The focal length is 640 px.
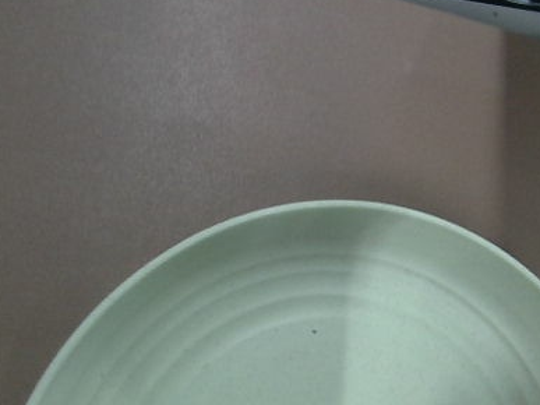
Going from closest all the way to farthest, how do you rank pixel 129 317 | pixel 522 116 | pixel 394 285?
pixel 129 317 → pixel 394 285 → pixel 522 116

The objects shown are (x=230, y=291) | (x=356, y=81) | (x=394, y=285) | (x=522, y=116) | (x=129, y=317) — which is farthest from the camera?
(x=522, y=116)

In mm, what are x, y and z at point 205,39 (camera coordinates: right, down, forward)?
(-25, -63, 255)

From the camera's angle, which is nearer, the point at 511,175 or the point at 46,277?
the point at 46,277

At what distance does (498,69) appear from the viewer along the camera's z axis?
0.292 meters

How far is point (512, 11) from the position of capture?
1.395 feet

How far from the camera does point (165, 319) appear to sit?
210 millimetres

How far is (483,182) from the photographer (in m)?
0.277

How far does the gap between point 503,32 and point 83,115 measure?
0.625 ft

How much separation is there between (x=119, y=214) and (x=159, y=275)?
3.8 cm

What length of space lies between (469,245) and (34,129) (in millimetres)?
162

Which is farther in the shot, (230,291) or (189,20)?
(189,20)

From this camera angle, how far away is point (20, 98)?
0.751ft

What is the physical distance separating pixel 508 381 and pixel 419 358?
0.038m

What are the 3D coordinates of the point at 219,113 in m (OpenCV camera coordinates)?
(-0.019, -0.034, 0.249)

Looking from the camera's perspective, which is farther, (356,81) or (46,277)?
(356,81)

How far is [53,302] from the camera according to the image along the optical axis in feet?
0.709

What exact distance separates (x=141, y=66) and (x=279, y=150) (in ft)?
0.198

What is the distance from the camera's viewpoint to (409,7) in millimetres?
286

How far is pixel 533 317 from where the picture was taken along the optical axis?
24.3 centimetres

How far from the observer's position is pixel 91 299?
22.0 centimetres

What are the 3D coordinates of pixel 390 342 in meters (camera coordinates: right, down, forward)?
(0.046, 0.053, 0.242)

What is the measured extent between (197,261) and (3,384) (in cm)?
7.4
